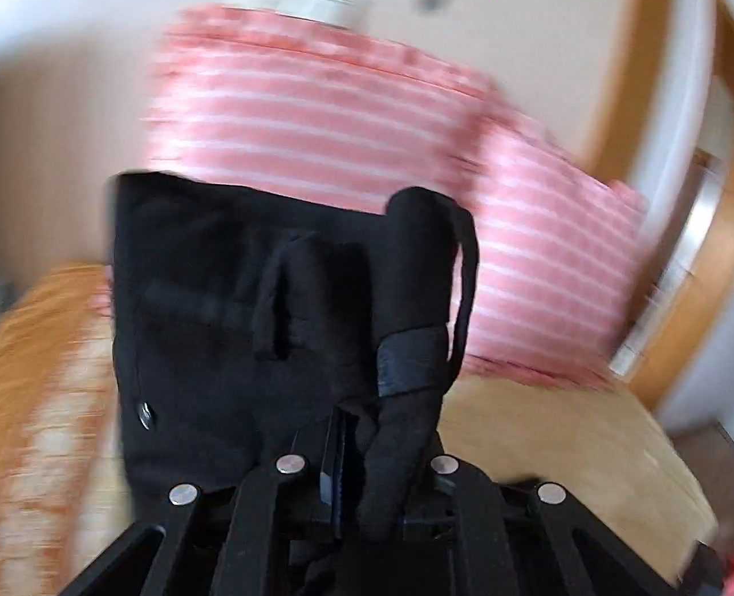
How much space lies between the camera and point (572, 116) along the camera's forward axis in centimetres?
53.0

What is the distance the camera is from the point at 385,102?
16.64 inches

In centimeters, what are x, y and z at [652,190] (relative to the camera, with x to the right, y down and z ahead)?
(71.6, -28.1, 63.4)

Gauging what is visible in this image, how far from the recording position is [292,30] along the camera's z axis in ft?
1.28

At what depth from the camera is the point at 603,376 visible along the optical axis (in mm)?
634

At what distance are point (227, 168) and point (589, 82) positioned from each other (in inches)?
26.80

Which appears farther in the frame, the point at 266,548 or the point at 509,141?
the point at 509,141

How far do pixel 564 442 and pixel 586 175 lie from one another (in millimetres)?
464

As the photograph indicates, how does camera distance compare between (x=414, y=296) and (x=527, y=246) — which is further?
(x=527, y=246)

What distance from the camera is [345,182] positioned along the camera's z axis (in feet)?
1.45

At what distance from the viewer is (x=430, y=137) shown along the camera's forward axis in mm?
452

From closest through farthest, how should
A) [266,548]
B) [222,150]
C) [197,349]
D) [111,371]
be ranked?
[266,548]
[197,349]
[111,371]
[222,150]

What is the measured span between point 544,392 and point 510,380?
0.235 feet

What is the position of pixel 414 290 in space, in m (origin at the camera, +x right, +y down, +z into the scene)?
(0.012, -0.002, 0.086)

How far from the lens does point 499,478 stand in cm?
34.9

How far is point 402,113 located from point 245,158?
21.8 centimetres

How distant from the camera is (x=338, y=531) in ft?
0.20

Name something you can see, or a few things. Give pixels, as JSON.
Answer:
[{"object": "pants", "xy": [256, 327]}]
